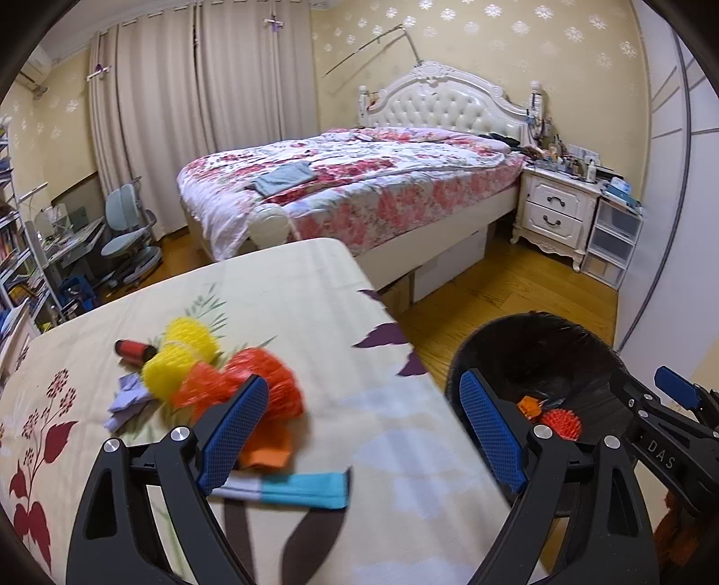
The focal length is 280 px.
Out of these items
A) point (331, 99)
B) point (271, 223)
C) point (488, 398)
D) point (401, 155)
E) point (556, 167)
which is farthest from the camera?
point (331, 99)

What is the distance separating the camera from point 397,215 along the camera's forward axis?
83.6 centimetres

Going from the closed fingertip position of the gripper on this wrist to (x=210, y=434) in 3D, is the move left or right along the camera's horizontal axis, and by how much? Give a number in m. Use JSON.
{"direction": "left", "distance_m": 0.047}

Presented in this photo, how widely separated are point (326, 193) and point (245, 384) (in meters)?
0.649

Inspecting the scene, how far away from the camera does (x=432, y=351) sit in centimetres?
102.4

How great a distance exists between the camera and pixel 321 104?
2.667m

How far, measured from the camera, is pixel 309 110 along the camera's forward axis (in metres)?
2.612

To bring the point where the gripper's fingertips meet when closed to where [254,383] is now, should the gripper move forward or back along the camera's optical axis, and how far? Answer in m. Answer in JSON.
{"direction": "back", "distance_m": 0.027}

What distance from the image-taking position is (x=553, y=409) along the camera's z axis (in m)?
0.307

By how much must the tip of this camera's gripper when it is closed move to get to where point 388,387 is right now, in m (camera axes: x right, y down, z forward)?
(0.020, 0.027, 0.064)

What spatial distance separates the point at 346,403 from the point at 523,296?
1.342m

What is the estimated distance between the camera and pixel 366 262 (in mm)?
842

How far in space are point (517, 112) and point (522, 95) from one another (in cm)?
16.9

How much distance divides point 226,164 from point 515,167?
5.703 ft

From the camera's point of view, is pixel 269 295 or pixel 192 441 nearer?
pixel 192 441

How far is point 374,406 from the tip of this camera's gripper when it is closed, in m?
0.064

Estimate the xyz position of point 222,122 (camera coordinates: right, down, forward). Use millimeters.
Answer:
(-1379, -1797, 2059)

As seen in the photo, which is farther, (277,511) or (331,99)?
(331,99)

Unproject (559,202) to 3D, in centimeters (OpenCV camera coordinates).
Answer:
(119.6, -60.6, 126.9)

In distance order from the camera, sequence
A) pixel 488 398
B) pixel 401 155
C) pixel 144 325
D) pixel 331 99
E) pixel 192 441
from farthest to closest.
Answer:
pixel 331 99
pixel 401 155
pixel 144 325
pixel 488 398
pixel 192 441

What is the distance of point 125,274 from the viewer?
5.547 feet

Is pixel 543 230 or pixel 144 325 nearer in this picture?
pixel 144 325

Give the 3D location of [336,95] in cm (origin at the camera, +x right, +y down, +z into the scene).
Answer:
(-29.8, -249.6, 262.9)

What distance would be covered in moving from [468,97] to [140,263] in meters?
3.009

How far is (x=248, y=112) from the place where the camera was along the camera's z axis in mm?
2178

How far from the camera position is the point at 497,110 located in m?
1.518

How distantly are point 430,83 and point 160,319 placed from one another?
2575mm
